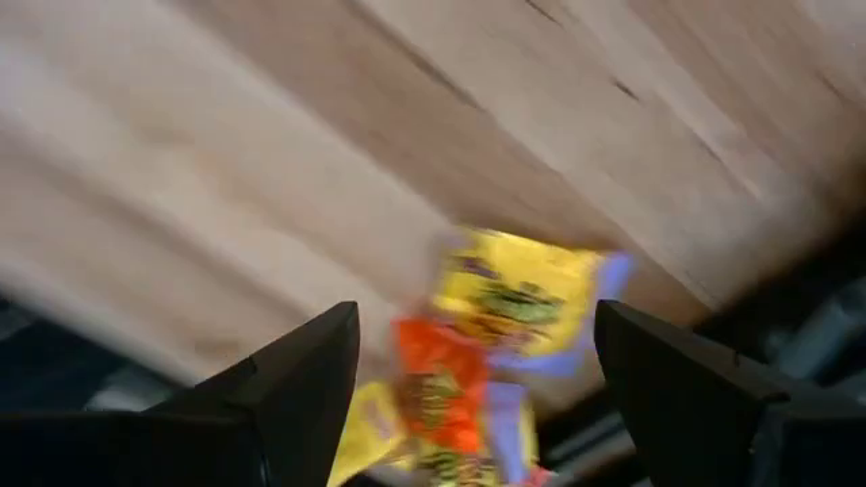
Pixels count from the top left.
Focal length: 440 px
gripper-frame in-plane TCP move to the orange pack (inches): 0.4 left / 2.7 down
forward distance from the gripper tips along the tool axis to the orange pack (inches): 3.2
sideways offset of the yellow candy packet at <516, 295> from fingertips (inches): 0.9 right
end effector to the yellow candy packet at <516, 295> axial (inches): 2.9
